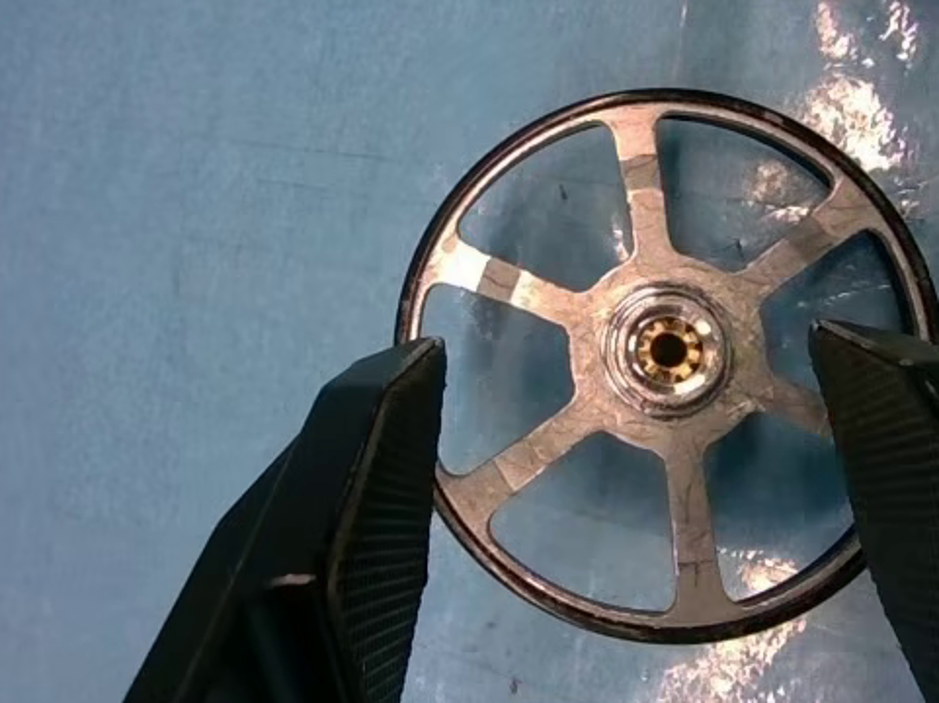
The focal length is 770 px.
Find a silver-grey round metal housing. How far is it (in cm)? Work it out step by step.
Pixel: (674, 416)
Opposite edges: (564, 616), (748, 103)
Size in pixels = √((748 - 564)² + (616 - 103)²) = 545 px
Real size ≈ 8.1 cm
Distance from the camera = focal length × real size / size in pixels = 770 × 8.1 / 545 = 11.4 cm
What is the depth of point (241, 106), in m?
0.17
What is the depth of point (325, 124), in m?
0.17
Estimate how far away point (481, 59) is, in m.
0.16
